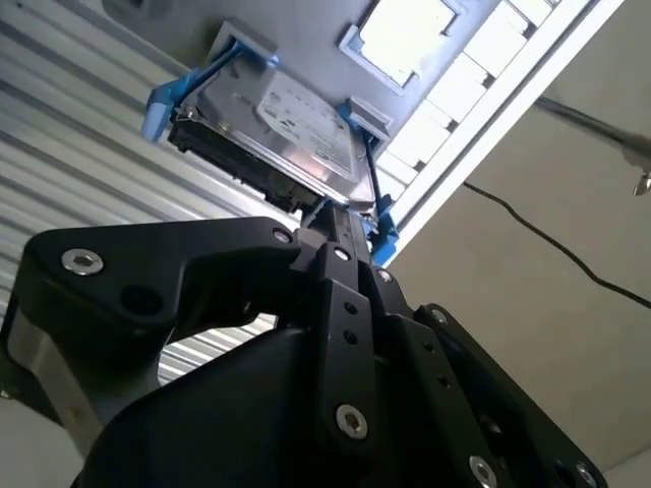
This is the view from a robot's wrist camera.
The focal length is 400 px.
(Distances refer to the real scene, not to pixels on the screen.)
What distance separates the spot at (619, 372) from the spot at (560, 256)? around 788 millimeters
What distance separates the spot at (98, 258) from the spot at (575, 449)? around 104 millimeters
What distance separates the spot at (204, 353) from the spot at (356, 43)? around 354 millimeters
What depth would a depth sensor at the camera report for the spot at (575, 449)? around 84 millimeters
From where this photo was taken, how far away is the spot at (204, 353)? around 454 millimeters
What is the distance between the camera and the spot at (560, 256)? around 1384 millimeters
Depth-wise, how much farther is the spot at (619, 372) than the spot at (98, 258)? around 1666 millimeters
